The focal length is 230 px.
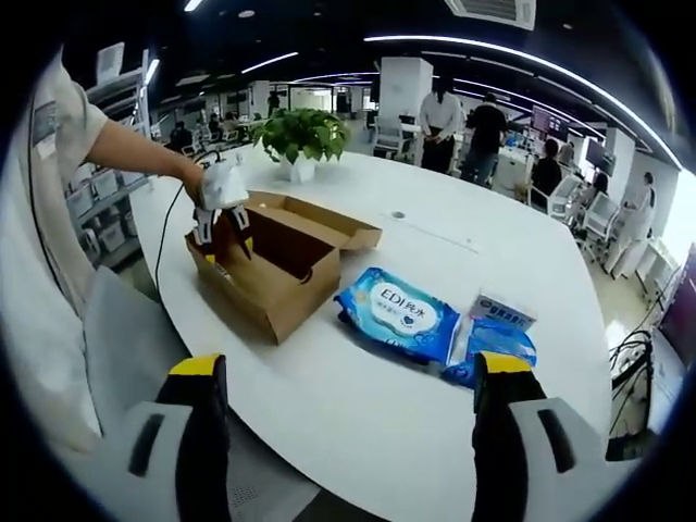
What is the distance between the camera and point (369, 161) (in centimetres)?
111.3

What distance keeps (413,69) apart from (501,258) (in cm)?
561.6

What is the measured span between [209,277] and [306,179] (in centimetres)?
60.3

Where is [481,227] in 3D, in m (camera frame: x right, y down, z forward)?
(0.401, -0.089, 0.609)

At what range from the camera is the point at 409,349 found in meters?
0.281

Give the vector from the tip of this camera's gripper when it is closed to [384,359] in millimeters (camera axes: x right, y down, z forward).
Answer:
(39, 90, 172)

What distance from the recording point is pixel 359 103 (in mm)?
5176

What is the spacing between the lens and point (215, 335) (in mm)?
312

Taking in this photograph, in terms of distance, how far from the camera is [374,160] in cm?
114.3

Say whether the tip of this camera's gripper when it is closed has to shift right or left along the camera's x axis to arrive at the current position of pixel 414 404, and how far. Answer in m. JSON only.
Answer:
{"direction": "right", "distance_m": 0.074}

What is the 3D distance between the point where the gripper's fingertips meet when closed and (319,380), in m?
0.188

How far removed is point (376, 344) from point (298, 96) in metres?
6.916

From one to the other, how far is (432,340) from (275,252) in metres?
0.344

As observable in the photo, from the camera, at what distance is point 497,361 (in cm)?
8.4

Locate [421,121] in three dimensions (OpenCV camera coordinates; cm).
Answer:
(83.9, -157.6, 222.2)

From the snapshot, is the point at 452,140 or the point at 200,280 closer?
the point at 200,280

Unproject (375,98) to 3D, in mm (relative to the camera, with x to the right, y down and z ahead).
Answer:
(693, -4114, 4871)

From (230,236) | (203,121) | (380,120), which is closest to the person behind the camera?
(230,236)

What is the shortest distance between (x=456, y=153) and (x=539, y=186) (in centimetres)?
131.2

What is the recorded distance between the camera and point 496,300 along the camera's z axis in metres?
0.303

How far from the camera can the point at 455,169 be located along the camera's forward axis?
2751 mm

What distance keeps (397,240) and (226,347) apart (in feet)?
1.400

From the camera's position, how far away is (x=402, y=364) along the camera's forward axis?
0.957ft

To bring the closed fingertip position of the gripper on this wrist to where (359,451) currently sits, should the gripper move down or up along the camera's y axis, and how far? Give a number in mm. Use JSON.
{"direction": "down", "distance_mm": 171}

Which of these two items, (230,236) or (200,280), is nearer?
(200,280)

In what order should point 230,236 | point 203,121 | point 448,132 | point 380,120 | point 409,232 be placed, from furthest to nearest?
point 203,121, point 380,120, point 448,132, point 409,232, point 230,236

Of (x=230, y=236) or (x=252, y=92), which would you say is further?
(x=252, y=92)
